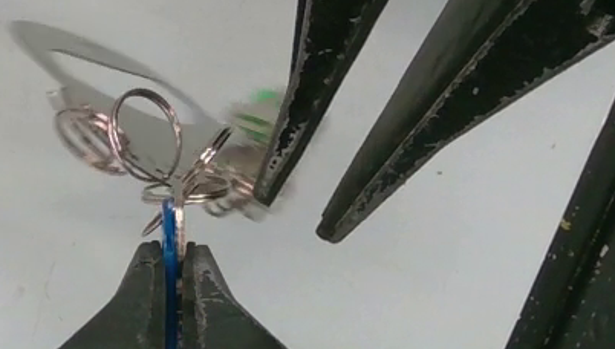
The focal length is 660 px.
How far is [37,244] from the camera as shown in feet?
1.583

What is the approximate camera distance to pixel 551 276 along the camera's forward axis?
1.422 feet

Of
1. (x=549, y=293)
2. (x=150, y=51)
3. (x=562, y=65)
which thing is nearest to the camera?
(x=562, y=65)

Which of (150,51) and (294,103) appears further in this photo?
(150,51)

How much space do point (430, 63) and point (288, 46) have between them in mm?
319

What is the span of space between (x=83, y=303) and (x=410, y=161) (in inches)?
15.86

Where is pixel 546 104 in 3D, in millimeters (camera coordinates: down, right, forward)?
(-42, 141, 428)

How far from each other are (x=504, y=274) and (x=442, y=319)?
47 mm

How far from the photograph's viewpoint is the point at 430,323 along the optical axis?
1.454 feet

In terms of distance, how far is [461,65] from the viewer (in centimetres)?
12.4

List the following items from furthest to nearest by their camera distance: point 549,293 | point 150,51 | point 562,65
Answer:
point 150,51 > point 549,293 > point 562,65

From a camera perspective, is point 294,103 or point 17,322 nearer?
point 294,103

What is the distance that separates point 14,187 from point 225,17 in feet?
0.690

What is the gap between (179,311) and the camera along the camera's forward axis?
0.102 meters

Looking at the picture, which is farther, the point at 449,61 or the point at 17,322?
the point at 17,322

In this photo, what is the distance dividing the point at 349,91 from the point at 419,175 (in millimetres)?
70

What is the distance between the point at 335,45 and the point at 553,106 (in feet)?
1.095

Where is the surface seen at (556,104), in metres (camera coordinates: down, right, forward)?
(-0.042, 0.146, 0.428)

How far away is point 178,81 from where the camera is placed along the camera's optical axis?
46.0 centimetres

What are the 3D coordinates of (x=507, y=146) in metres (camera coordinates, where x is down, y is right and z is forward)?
(-0.018, 0.119, 0.432)

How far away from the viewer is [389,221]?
44.5 centimetres

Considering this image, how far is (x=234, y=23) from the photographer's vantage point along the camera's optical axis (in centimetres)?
45.3

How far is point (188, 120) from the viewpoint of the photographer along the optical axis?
1.511 ft
